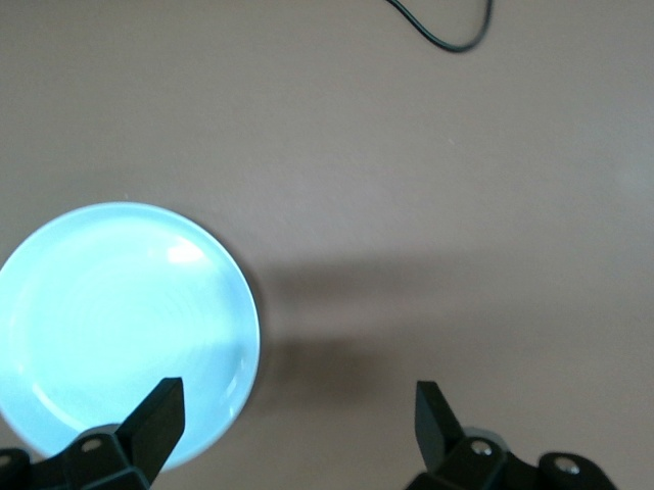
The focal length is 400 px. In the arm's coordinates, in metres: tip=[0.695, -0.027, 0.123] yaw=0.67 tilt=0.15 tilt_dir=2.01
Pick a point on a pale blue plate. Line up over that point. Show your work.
Pale blue plate: at (124, 298)
Going straight down, the gripper lands at: (307, 333)
Offset right in the image ≈ -0.130 m
Offset up in the image ≈ 0.029 m
Image right, in the arm's axes = (cos(yaw), sin(yaw)) = (cos(0.67), sin(0.67)) = (0.784, 0.621)
Image up, in the arm's axes = (-sin(yaw), cos(yaw)) = (-0.621, 0.784)
Move = offset right × image right + offset up × image up = -0.130 × (0.784, 0.621) + 0.029 × (-0.621, 0.784) = (-0.120, -0.058) m
Target = tip + move = (0.695, -0.027) + (-0.120, -0.058) = (0.575, -0.085) m
Distance to move = √((-0.120)² + (-0.058)²) = 0.133 m
Already lined up (within 0.02 m)? 0.133 ≥ 0.02, so no
